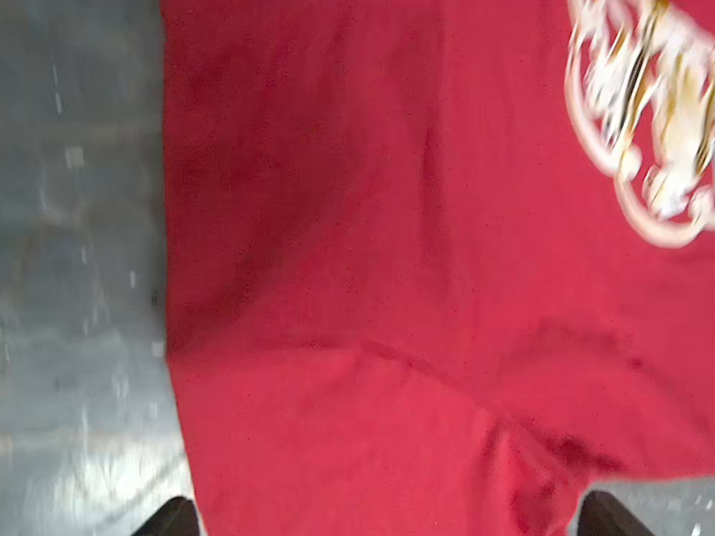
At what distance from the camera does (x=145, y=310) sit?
156mm

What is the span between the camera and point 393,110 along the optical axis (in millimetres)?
173

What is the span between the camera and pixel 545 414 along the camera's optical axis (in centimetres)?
21.3

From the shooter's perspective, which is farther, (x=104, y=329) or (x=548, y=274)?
(x=548, y=274)

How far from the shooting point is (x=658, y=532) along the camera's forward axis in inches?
10.03

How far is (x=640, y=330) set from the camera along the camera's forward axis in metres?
0.231

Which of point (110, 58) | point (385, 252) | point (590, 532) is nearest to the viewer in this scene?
point (590, 532)

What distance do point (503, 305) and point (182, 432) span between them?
129mm

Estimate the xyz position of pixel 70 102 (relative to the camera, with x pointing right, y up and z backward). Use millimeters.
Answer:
(-82, 45, -143)

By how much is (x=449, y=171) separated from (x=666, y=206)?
0.421 feet

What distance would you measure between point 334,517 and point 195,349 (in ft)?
0.264

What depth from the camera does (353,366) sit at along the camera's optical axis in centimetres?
17.9

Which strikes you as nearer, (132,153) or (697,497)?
(132,153)

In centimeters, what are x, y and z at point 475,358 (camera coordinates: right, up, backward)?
(4.9, -3.5, -19.6)

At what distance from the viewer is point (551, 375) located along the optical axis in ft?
0.699

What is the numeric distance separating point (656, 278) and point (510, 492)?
123 mm

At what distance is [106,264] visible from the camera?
151 millimetres

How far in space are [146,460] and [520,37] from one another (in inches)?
7.90

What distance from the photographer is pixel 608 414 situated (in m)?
0.227

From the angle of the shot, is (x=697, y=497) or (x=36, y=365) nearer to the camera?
(x=36, y=365)

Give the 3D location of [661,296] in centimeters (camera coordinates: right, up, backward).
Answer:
(15.5, -1.3, -23.4)

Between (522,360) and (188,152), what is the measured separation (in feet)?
0.503

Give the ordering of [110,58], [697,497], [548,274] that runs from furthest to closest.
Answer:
[697,497] > [548,274] > [110,58]
